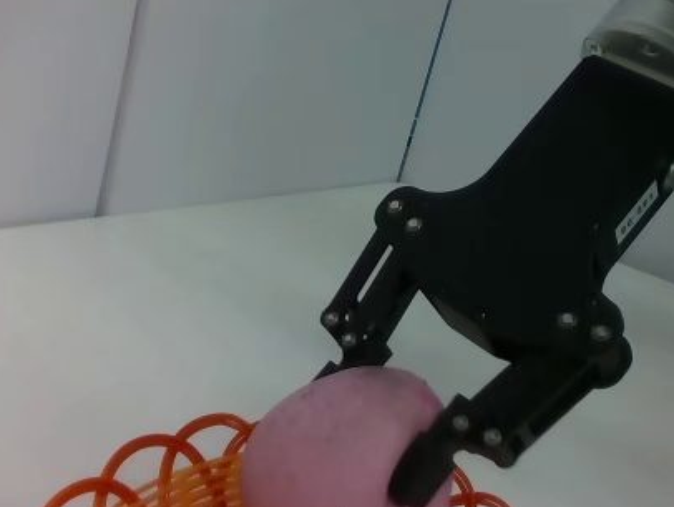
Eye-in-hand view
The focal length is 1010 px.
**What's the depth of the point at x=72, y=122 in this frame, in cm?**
56.2 centimetres

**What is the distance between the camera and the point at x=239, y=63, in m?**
0.656 metres

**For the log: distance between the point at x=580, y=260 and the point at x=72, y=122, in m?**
0.386 metres

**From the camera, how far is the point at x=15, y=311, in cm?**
46.1 centimetres

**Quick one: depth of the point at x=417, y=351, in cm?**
53.1 centimetres

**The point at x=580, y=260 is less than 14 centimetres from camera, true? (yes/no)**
No

